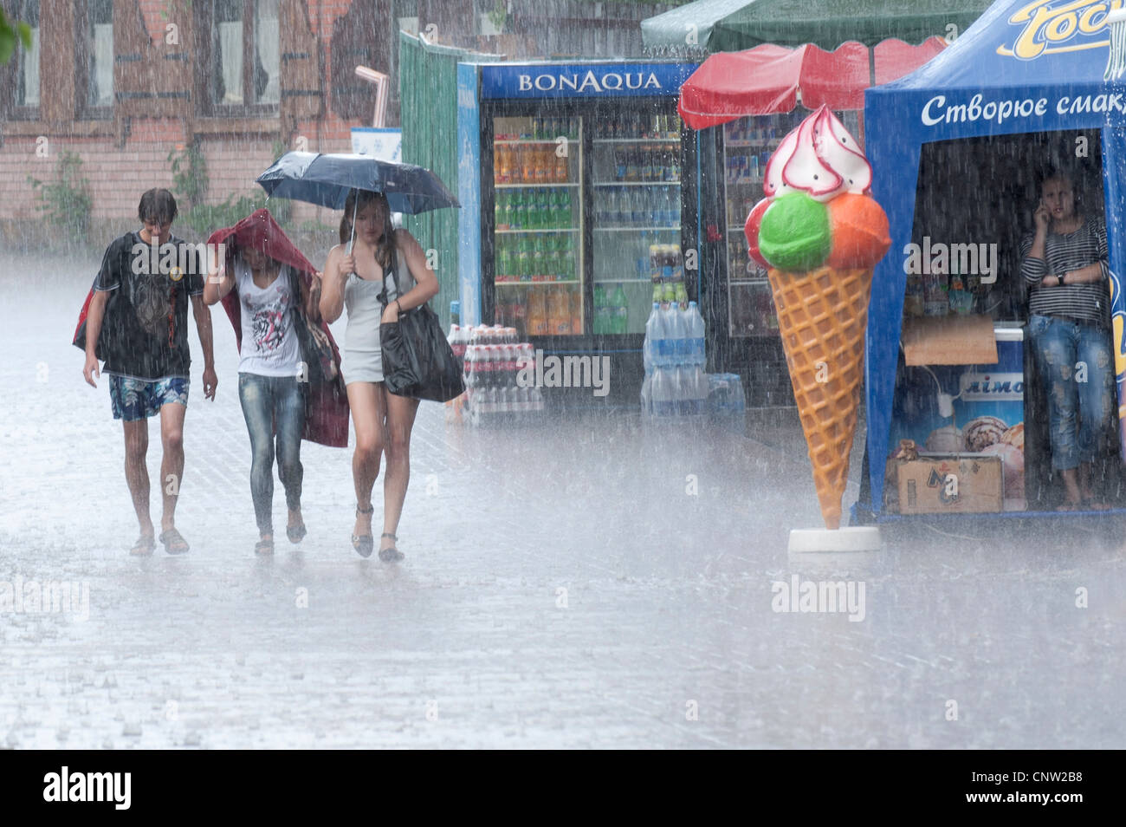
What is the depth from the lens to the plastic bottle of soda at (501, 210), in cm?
1547.7
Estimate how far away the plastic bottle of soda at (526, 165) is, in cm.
1543.8
